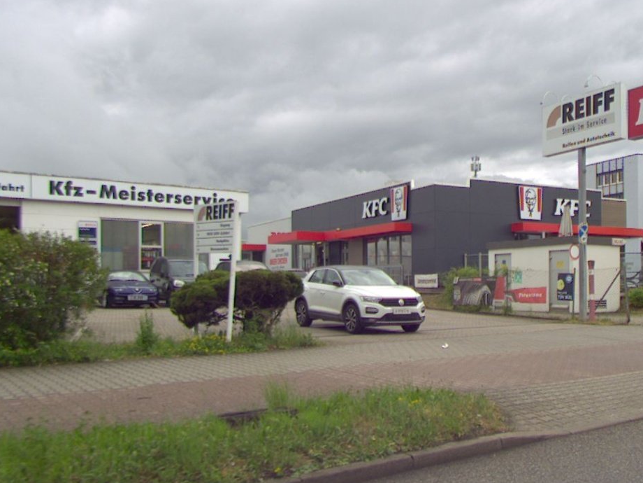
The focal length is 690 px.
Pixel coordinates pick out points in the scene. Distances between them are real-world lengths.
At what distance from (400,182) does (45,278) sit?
96.4 ft

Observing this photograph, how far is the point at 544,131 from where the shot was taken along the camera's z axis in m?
20.4

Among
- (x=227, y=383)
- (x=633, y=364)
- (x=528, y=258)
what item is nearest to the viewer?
(x=227, y=383)

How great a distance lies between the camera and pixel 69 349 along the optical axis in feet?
34.8

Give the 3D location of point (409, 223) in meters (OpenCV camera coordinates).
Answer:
(4.78, -0.91, 37.12)

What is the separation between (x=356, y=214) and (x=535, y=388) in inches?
1378

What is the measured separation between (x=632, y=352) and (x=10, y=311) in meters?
10.2

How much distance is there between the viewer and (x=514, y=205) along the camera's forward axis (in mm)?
37443

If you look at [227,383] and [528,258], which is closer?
[227,383]

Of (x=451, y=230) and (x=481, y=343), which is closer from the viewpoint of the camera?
(x=481, y=343)

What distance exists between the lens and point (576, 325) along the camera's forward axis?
17.1 metres

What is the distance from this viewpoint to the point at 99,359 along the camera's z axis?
10607mm

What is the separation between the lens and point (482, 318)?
20.7 m

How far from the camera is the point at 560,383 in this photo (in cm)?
843

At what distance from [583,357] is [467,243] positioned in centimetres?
2511

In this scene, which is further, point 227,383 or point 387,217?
point 387,217

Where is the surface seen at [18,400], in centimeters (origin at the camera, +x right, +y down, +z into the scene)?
(-311, 160, 748)

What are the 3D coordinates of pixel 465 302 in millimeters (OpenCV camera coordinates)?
(5291, 2132, 24776)

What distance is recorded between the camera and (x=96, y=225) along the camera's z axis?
27.6 meters

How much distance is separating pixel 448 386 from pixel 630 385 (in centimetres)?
243

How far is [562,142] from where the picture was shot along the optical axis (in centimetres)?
1987

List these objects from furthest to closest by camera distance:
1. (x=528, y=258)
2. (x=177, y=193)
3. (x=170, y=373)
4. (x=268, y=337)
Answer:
(x=177, y=193), (x=528, y=258), (x=268, y=337), (x=170, y=373)

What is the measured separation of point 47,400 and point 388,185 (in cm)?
3312
